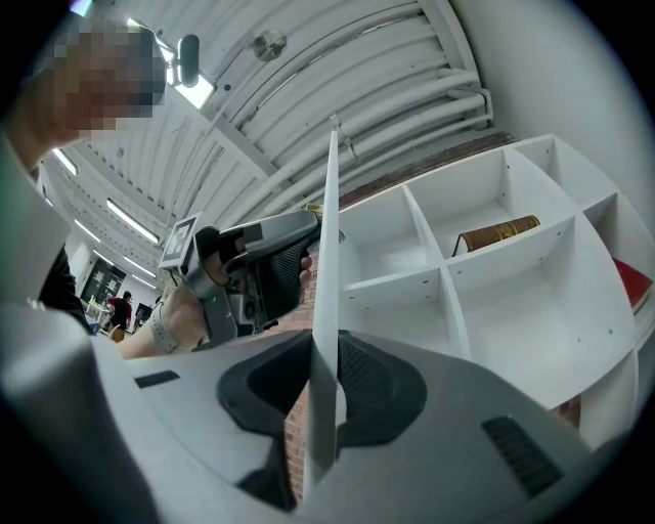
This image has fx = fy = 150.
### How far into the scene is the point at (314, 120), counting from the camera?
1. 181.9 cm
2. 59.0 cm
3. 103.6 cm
3

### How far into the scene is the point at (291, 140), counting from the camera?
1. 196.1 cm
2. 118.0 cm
2

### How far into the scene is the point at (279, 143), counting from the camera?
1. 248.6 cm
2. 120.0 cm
2

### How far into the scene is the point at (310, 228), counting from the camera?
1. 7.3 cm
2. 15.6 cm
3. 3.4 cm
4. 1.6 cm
2

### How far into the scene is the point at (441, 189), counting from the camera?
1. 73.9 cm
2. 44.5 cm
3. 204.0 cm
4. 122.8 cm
2

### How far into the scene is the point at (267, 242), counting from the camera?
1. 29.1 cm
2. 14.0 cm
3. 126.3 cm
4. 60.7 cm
2

